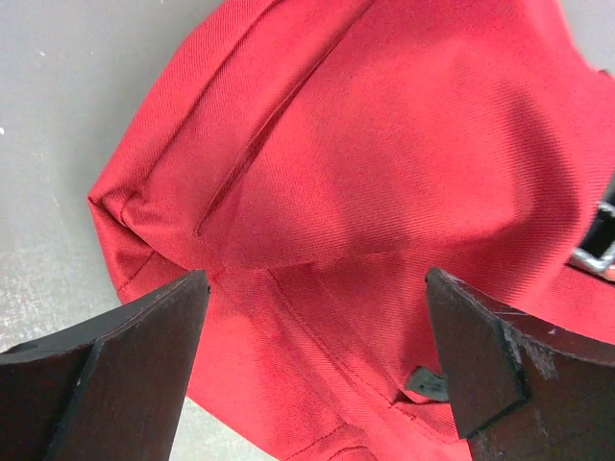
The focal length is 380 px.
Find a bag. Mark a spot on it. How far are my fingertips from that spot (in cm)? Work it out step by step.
Where the fingertips would meet: pixel (314, 279), depth ≈ 14.9 cm
Bag: pixel (384, 144), depth ≈ 18.0 cm
Forward = object depth − fingertip depth = 18.0 − 14.9 = 3.1 cm
Right of the fingertips ≈ 3.4 cm
Down from the fingertips ≈ -6.1 cm
Straight-line distance = √(forward² + right² + down²) = √(3.1² + 3.4² + (-6.1)²) = 7.6 cm
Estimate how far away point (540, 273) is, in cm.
17.0
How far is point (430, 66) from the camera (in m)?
0.18
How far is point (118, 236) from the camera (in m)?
0.20
